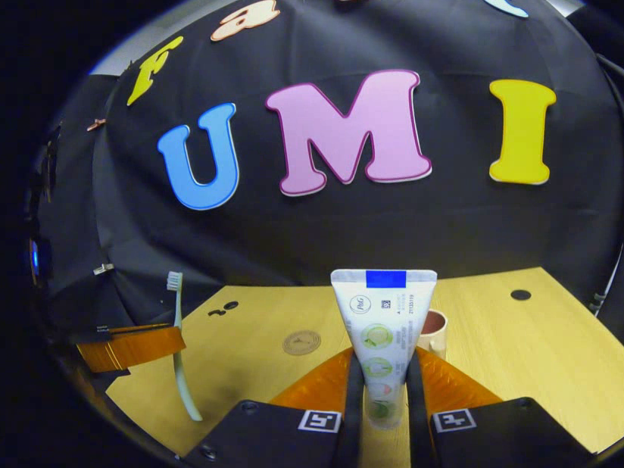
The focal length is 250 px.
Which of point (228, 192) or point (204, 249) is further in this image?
point (204, 249)

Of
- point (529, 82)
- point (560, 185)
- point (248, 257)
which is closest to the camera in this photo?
point (529, 82)

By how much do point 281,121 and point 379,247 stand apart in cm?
43.6

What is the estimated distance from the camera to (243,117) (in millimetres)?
546

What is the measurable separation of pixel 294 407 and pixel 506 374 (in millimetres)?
384

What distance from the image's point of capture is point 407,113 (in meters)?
0.448

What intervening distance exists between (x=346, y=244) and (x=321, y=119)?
0.364 m

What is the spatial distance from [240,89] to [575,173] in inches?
36.11

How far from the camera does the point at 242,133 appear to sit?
565 millimetres

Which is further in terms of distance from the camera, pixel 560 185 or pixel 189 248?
pixel 189 248

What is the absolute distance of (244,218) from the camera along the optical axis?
0.677 m

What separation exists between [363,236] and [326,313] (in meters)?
0.249

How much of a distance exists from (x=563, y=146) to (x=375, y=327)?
67.5 cm

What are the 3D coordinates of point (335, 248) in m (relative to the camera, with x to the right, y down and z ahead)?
(0.062, 0.043, 0.658)

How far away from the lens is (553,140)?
0.326 m

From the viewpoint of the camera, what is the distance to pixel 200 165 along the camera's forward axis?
0.633 m

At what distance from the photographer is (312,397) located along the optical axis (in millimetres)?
83

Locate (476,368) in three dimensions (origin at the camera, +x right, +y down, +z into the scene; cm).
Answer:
(25.3, 26.0, 27.7)

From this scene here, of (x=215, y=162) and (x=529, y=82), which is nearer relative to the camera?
(x=529, y=82)

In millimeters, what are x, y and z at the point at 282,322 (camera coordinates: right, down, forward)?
(-91, 260, 612)

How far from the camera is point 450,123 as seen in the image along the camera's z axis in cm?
42.6

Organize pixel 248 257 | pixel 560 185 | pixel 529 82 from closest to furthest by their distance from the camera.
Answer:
pixel 529 82, pixel 560 185, pixel 248 257

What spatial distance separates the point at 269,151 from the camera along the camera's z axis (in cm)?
56.7
